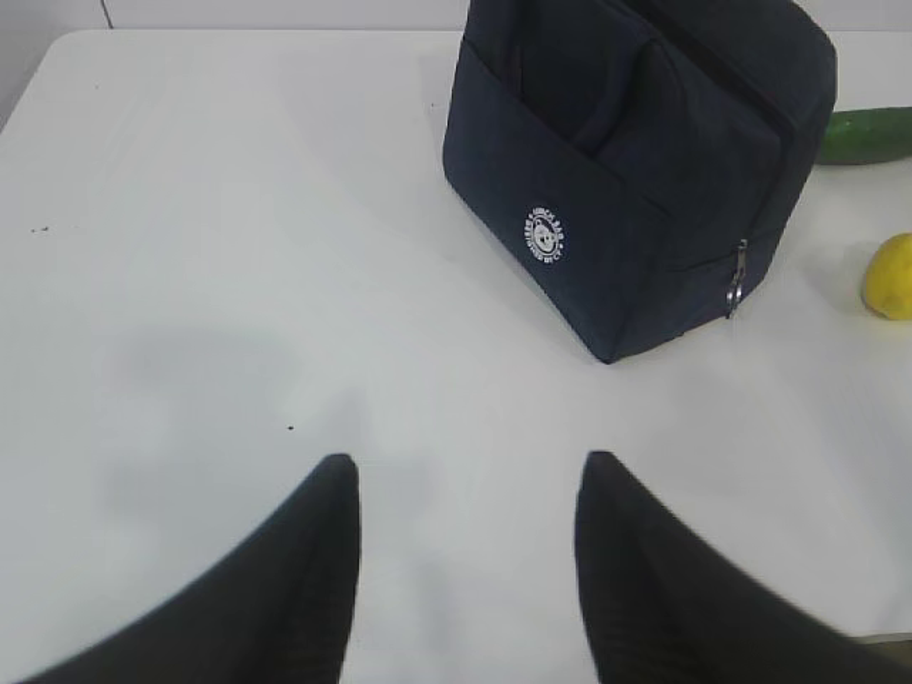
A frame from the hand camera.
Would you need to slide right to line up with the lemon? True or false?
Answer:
true
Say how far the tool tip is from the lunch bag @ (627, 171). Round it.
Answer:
Around 28 cm to the lunch bag.
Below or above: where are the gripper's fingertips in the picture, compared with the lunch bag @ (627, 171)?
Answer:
In the picture, the gripper's fingertips are below the lunch bag @ (627, 171).
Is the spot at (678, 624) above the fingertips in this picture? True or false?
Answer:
False.
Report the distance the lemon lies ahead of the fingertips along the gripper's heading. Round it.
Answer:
34 cm.
